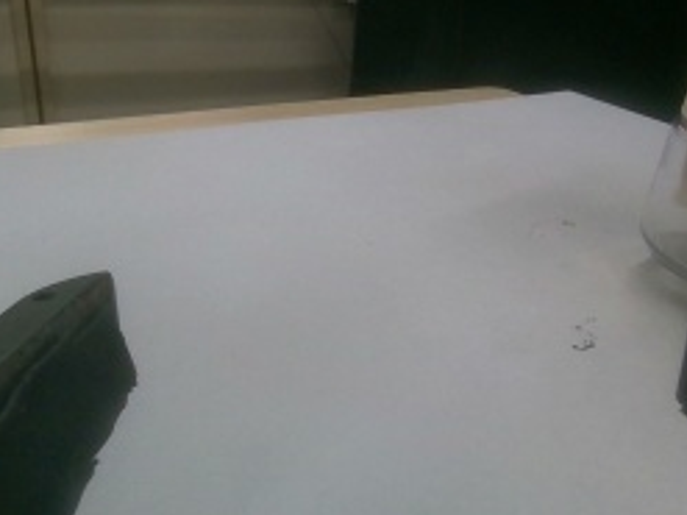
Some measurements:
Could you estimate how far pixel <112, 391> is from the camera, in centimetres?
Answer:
Around 8.2 centimetres.
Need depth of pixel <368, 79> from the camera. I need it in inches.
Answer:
Around 64.6 inches.
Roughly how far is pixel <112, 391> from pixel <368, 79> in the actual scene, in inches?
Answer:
Around 64.6 inches.
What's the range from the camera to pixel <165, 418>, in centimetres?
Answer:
Around 19.3 centimetres.
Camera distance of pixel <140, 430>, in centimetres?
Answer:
Around 18.8 centimetres.
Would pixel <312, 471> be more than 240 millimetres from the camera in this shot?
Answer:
No.
